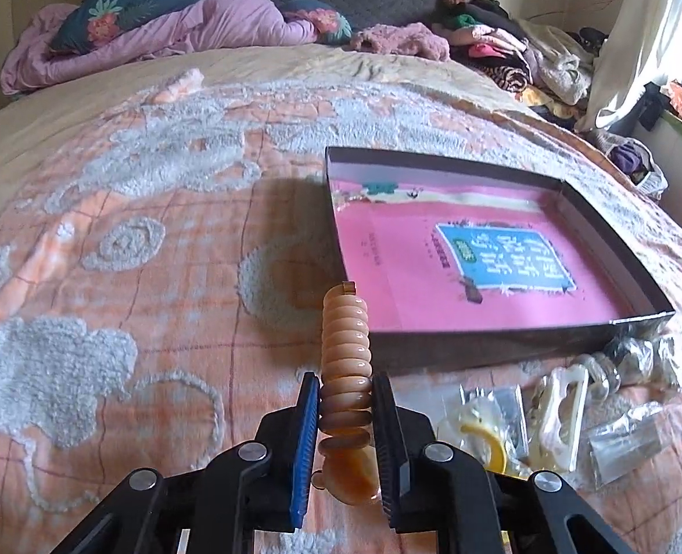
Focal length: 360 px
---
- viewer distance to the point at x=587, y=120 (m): 1.329
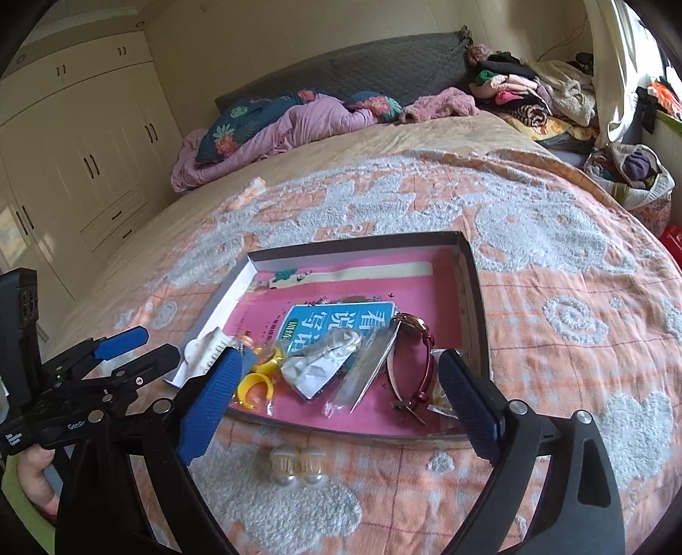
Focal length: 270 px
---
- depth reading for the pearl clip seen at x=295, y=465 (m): 0.155
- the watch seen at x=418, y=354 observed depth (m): 0.219
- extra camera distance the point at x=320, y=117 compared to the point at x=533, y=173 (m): 0.836
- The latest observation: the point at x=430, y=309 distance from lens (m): 0.255
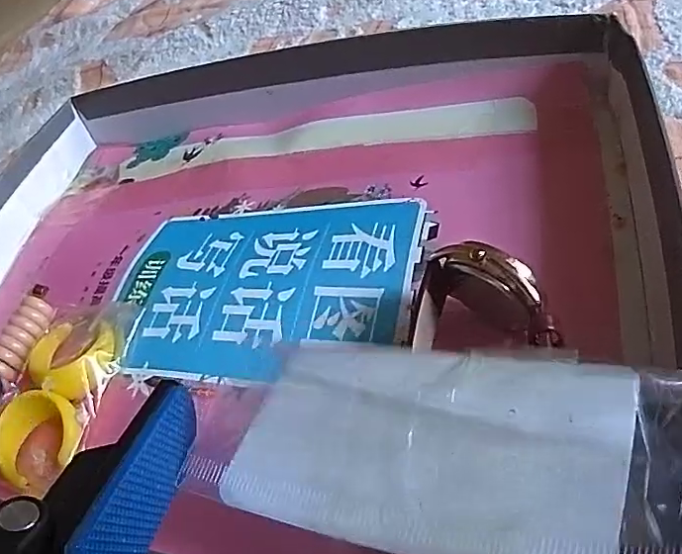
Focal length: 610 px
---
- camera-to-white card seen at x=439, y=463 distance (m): 0.096
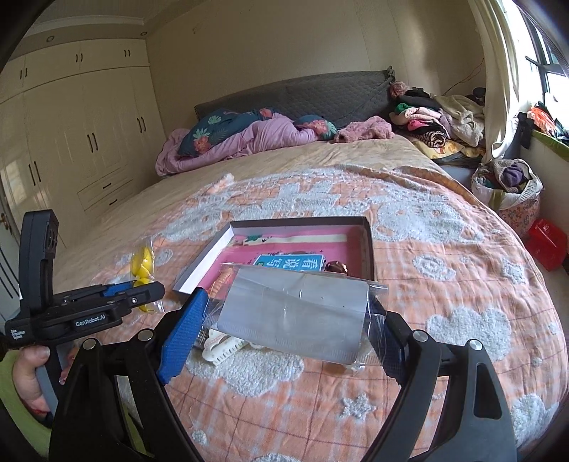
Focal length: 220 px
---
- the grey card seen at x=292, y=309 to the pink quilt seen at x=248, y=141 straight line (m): 1.635
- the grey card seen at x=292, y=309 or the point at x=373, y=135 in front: grey card seen at x=292, y=309
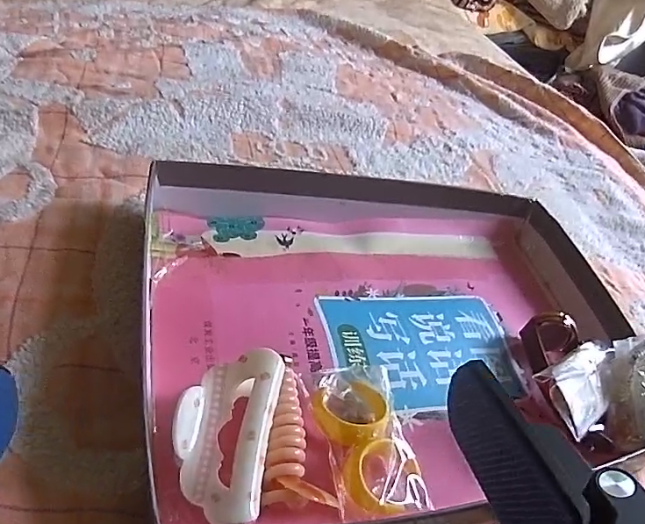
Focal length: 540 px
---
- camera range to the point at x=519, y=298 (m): 0.373
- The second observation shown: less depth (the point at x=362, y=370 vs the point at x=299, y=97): point at x=362, y=370
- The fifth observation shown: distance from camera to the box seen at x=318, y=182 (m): 0.359
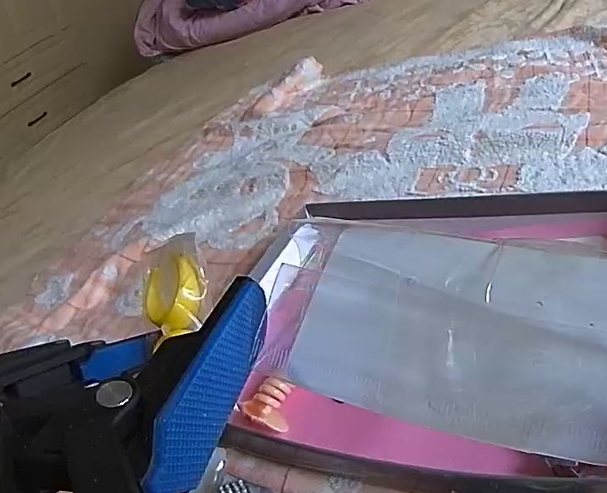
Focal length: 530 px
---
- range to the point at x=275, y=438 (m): 0.285
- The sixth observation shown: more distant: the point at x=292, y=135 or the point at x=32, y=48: point at x=32, y=48
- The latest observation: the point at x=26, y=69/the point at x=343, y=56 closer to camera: point at x=343, y=56
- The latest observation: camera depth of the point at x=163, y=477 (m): 0.074
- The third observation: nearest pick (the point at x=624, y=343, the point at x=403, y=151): point at x=624, y=343
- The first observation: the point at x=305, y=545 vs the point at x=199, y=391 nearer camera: point at x=305, y=545
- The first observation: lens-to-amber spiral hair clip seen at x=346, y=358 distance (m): 0.121
